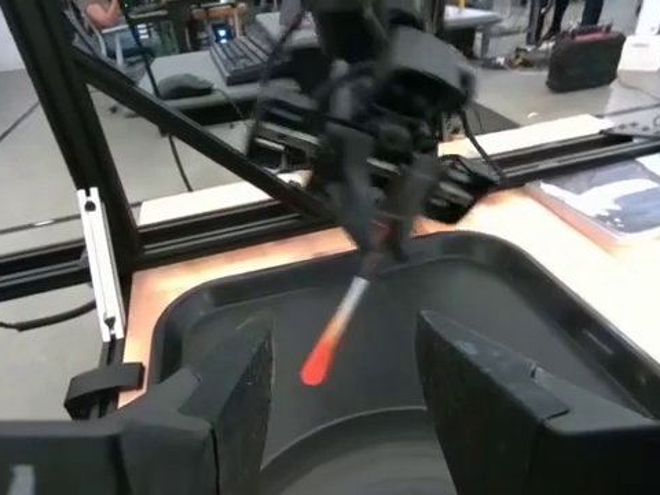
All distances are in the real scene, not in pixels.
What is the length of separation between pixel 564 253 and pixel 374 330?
0.733 feet

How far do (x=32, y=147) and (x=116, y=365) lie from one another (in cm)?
405.5

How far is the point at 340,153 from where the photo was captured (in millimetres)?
290

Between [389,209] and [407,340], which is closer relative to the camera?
[389,209]

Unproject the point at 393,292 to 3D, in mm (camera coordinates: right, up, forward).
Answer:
(61, -43, 436)

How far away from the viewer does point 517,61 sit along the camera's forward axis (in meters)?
4.341

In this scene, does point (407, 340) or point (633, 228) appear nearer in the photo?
point (407, 340)

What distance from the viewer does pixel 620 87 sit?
3.593m

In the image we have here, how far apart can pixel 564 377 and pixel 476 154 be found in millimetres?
382

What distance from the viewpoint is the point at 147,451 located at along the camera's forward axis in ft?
0.133

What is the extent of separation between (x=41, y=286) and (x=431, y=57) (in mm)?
451

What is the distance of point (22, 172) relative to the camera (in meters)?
3.136

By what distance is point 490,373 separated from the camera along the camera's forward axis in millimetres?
74

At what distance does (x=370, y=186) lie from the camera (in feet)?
0.947

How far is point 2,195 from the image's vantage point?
2819mm

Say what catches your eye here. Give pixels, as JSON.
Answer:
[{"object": "orange handle", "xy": [329, 341]}]

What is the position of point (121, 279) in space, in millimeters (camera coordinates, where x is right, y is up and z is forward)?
(-227, -35, 475)

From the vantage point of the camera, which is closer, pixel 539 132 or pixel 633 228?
pixel 633 228
